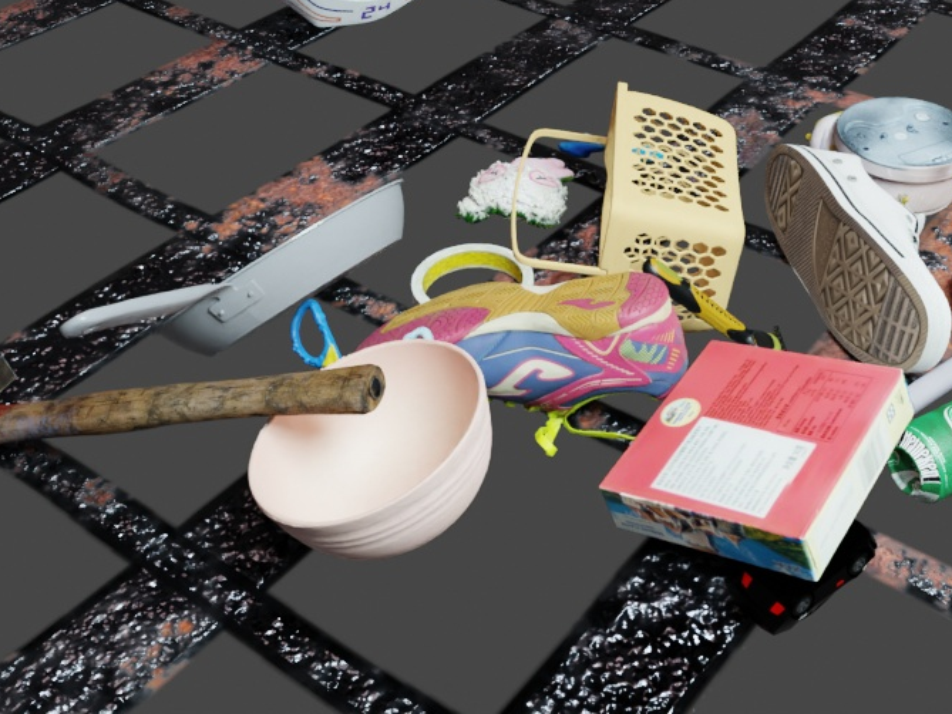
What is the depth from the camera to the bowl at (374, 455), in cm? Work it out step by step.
Edges: (250, 453), (492, 451)
True size parallel to the image plane ≈ 14.8 cm
Size in pixels = √((492 − 250)² + (453 − 451)²) = 242 px
Focal length ≈ 1310 px
Distance from the camera = focal length × true size / size in pixels = 1310 × 14.8 / 242 = 80.1 cm
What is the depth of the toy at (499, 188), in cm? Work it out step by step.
Edges: (458, 202), (566, 208)
True size parallel to the image plane ≈ 9.3 cm
Size in pixels = √((566 − 458)² + (208 − 202)²) = 108 px
Distance from the camera = focal length × true size / size in pixels = 1310 × 9.3 / 108 = 112.8 cm
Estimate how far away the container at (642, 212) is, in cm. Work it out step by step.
Edges: (515, 249), (743, 249)
True size parallel to the image plane ≈ 17.4 cm
Size in pixels = 743 − 515 = 228 px
Distance from the camera = focal length × true size / size in pixels = 1310 × 17.4 / 228 = 100.0 cm
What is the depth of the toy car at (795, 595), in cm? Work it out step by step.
Edges: (735, 600), (876, 545)
True size parallel to the image plane ≈ 8.8 cm
Size in pixels = √((876 − 735)² + (600 − 545)²) = 151 px
Distance from the camera = focal length × true size / size in pixels = 1310 × 8.8 / 151 = 76.3 cm
